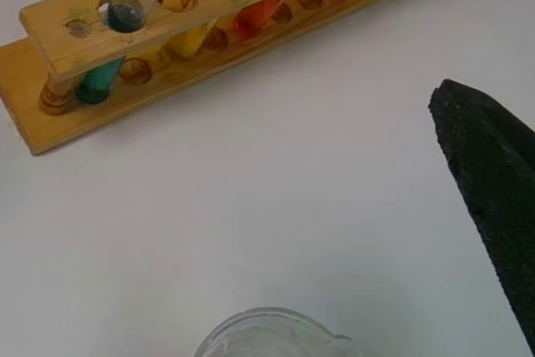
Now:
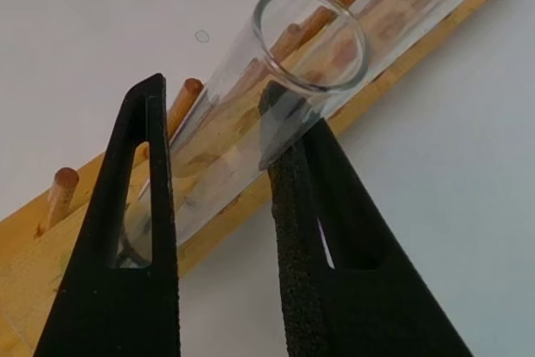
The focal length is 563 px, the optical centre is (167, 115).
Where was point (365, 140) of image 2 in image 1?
[321, 48]
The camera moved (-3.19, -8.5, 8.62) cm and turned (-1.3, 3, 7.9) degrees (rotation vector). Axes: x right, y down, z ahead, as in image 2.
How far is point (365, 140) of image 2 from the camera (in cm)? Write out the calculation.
In image 1: (321, 48)
Lens distortion: small
With the camera's turn undone = (321, 48) rotated by (1.3, -3, -7.9) degrees = (279, 18)
Parallax in y = 18 - 140 = -122 px
Pixels from centre = 18 - 115 = -97 px
Depth = (focal length × move down - pixels from centre × move ahead) / parallax = (563 × (-8.5) - (-97) × 8.62) / (-122) = (-4785.5 - (-836.14)) / (-122) = -3949.36 / (-122) = 32.4 cm
